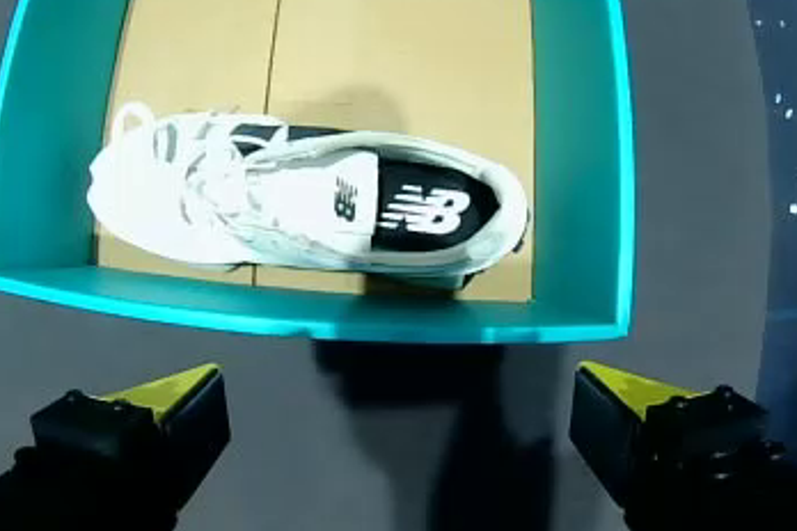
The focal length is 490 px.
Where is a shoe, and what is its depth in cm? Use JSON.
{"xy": [209, 188], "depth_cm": 27.1}
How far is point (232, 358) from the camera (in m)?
0.345
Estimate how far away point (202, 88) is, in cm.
35.9
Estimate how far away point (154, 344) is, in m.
0.341
